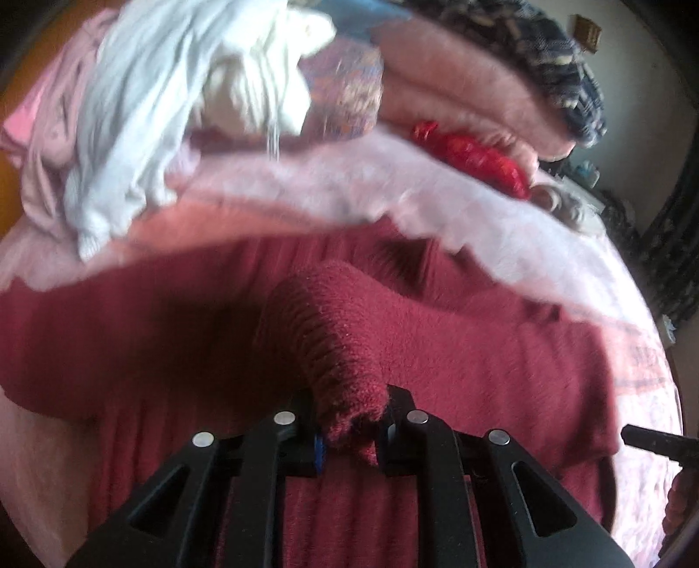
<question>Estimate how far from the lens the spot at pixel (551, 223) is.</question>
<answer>Depth: 16.9 in.</answer>
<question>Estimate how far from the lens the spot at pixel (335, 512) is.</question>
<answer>Depth: 4.7 in.</answer>
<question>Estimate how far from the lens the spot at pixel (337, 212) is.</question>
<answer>Depth: 11.7 in.</answer>
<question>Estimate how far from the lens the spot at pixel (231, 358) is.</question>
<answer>Depth: 6.5 in.</answer>
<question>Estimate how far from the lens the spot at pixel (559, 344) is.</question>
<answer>Depth: 8.4 in.</answer>
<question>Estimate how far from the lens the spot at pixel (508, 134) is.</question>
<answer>Depth: 18.6 in.</answer>
